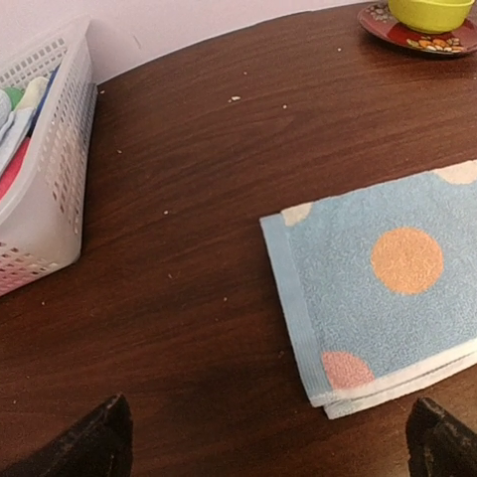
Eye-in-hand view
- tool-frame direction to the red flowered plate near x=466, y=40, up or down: up
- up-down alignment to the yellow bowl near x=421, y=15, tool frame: 8.1 in up
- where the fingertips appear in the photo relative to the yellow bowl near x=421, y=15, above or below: below
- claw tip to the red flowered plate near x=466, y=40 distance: 17.2 in
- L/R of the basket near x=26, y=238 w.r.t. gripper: left
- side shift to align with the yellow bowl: 6.6 in right
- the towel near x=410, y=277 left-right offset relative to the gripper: 3.2 in right
